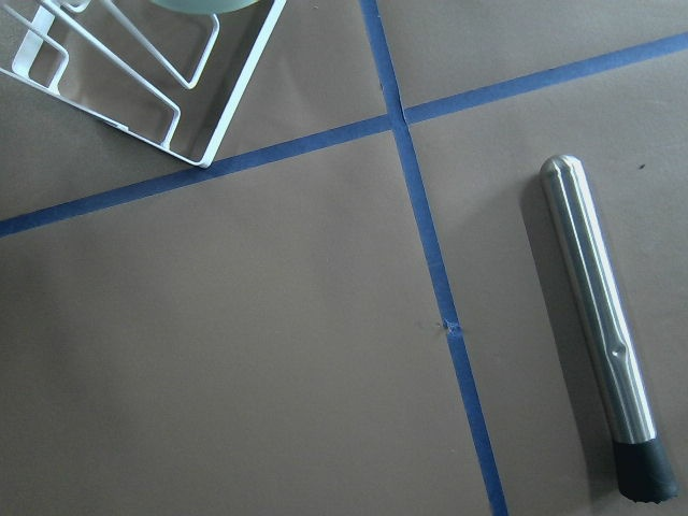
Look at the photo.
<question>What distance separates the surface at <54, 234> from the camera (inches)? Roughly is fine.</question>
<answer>About 12 inches.</answer>
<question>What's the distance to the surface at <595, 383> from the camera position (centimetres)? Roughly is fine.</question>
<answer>About 31 centimetres.</answer>
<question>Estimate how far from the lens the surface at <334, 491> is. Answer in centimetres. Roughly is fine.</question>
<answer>About 32 centimetres.</answer>
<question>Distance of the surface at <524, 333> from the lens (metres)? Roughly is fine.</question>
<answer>About 0.31 metres.</answer>
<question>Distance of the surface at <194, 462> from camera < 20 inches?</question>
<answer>Yes.</answer>
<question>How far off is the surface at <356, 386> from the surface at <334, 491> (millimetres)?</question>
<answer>About 69 millimetres.</answer>
